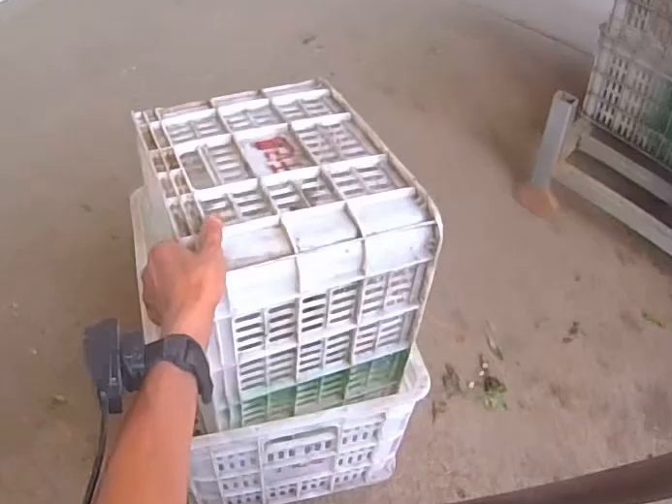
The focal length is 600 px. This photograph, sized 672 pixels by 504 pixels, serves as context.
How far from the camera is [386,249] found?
0.616m

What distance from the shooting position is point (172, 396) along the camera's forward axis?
38.8 centimetres

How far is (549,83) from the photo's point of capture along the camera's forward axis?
6.740 ft

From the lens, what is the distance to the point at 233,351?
1.991 feet

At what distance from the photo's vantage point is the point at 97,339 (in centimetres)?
40.8

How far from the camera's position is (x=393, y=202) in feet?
2.065

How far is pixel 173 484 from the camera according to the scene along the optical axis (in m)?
0.353
